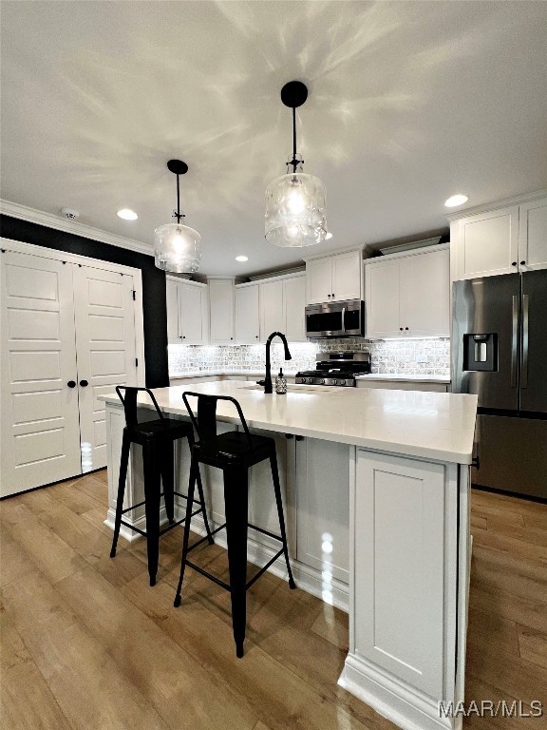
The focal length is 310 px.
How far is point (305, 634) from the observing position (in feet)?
4.56

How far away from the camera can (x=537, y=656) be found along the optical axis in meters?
1.29

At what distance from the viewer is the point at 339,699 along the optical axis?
1123 millimetres

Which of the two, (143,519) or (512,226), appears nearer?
(143,519)

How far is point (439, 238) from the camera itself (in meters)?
3.50

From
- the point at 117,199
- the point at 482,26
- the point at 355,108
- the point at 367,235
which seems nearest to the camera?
the point at 482,26

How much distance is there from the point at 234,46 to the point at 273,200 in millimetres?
609

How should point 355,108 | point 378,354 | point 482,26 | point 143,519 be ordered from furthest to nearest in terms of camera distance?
point 378,354, point 143,519, point 355,108, point 482,26

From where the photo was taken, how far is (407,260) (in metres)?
3.61

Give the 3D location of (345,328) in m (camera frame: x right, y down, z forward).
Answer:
(0.94, -0.48, 4.05)

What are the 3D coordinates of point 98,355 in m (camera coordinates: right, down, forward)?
(-1.93, -0.10, 3.40)

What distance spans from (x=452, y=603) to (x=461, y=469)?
1.40 feet

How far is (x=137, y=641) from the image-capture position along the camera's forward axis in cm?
137

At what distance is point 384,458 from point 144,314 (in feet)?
11.9

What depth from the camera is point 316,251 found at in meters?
4.14

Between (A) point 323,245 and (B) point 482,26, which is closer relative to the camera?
(B) point 482,26

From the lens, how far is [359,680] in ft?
3.75

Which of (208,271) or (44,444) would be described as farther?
(208,271)

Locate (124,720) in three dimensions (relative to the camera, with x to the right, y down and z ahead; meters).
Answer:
(-0.51, 1.22, 1.06)

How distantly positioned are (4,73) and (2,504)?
305cm

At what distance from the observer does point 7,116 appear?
1.71 meters

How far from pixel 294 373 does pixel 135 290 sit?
8.46 feet

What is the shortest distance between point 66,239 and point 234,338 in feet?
9.17
